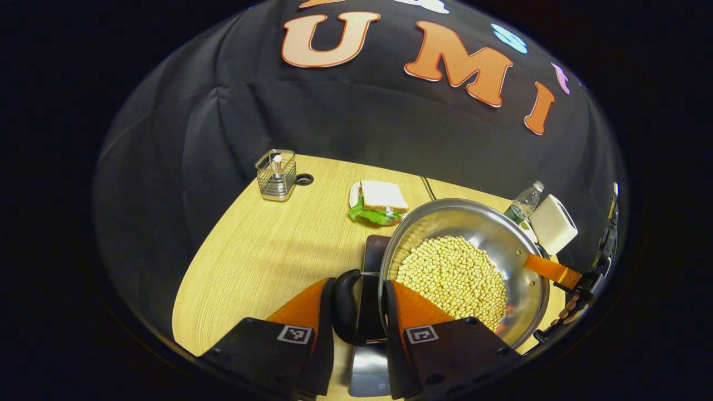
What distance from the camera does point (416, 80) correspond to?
38.5cm

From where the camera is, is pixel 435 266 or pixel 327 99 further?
pixel 327 99

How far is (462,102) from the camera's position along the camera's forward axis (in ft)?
1.32

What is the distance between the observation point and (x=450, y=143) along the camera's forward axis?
0.52 metres

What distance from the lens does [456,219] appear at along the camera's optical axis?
21.0 cm

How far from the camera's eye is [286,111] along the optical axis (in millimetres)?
523

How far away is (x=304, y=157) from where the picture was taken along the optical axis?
0.58m

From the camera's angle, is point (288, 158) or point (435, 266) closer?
point (435, 266)

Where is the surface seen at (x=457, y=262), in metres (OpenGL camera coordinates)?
(0.125, -0.085, -0.186)

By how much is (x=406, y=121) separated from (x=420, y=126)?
49 millimetres

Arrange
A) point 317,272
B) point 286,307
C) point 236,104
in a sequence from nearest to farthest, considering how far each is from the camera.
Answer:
1. point 286,307
2. point 317,272
3. point 236,104

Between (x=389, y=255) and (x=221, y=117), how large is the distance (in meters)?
0.79

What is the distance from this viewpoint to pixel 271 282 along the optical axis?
0.25m

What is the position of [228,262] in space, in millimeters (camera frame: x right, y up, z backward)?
(-239, -125, -252)

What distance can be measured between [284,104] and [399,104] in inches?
15.44

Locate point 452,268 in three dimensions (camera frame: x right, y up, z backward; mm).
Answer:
(115, -89, -180)

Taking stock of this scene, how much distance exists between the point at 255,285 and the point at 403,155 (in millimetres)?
593

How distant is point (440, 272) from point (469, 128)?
0.55 m

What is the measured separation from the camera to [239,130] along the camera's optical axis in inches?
21.82

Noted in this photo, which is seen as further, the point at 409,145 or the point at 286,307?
the point at 409,145

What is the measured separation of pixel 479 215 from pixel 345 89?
0.52 m

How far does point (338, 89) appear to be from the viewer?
44.8 cm

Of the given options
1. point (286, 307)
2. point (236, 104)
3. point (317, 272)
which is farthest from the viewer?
point (236, 104)
